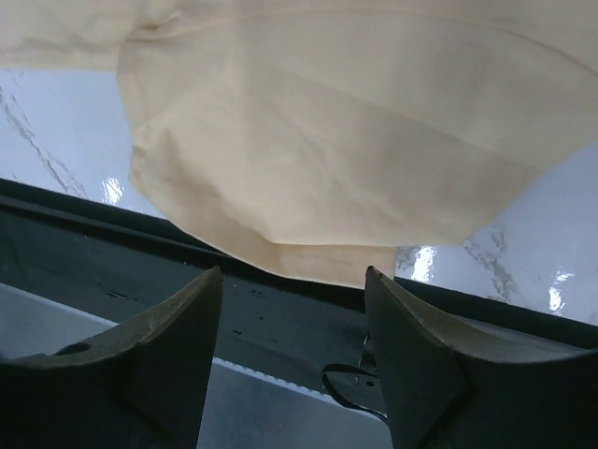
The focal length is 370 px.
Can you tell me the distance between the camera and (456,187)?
0.594 feet

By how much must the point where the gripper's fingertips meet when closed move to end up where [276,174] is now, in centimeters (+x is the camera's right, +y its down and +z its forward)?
(-1.0, -5.1, 6.6)

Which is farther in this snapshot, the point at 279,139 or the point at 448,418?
the point at 279,139

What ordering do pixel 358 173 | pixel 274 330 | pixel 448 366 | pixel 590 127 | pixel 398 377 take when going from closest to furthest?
pixel 448 366
pixel 398 377
pixel 590 127
pixel 358 173
pixel 274 330

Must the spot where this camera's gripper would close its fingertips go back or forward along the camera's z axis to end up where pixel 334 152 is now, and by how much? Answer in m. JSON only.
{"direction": "forward", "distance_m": 0.045}

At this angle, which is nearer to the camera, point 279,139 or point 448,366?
point 448,366

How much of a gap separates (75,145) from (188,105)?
0.365 feet

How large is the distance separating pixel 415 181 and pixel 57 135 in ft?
0.81

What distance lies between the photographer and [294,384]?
1.109 ft

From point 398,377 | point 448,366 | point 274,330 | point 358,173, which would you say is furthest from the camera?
point 274,330

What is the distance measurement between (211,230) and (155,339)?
0.550ft

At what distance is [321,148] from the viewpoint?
0.639 feet

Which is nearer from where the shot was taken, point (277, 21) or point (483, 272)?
point (277, 21)

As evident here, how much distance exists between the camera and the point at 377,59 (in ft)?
0.53

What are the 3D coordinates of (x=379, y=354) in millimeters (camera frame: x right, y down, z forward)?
(28, 44, 124)

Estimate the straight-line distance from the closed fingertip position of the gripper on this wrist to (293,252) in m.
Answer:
0.09

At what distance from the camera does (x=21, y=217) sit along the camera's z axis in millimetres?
339

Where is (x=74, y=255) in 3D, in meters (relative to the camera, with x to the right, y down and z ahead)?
(-0.212, 0.029, 0.344)

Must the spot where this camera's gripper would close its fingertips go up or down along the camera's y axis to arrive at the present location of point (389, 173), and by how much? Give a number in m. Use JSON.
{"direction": "up", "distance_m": 0.048}

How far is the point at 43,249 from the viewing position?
0.36 m

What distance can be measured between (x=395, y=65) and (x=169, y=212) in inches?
6.73

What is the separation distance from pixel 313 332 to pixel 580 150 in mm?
205

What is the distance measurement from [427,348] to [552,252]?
14.7 cm

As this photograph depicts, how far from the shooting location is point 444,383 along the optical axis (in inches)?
2.74

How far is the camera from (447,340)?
0.08 metres

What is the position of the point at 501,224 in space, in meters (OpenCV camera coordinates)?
(0.104, -0.001, 0.184)

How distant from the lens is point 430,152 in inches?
6.90
